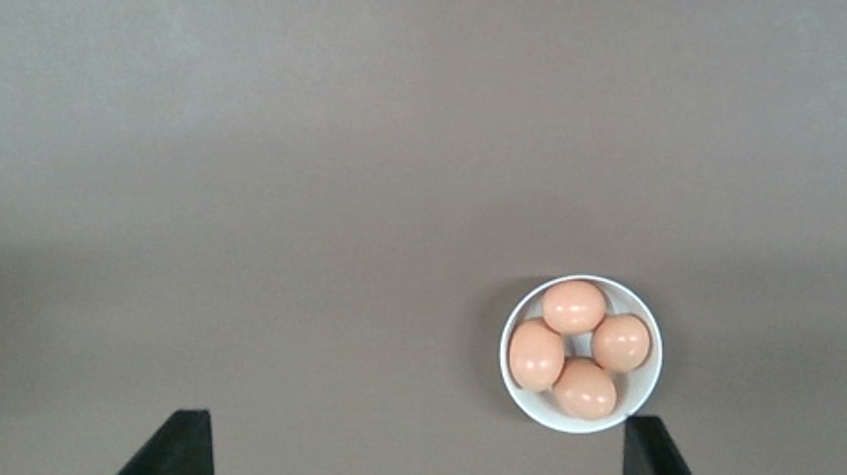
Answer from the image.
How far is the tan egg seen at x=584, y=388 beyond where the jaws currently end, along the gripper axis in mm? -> Close to 331 millimeters.
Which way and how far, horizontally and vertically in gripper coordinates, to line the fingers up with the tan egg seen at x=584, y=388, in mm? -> The sideways and vertical offset from the gripper's axis to the tan egg seen at x=584, y=388 is 97 millimeters to the right and 135 millimeters down.
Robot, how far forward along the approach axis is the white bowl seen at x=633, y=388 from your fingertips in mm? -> 345 millimeters or so.
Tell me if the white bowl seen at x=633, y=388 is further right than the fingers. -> yes
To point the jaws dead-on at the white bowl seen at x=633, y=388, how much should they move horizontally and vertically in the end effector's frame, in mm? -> It's 136 millimeters to the right and 141 millimeters down in the gripper's frame.
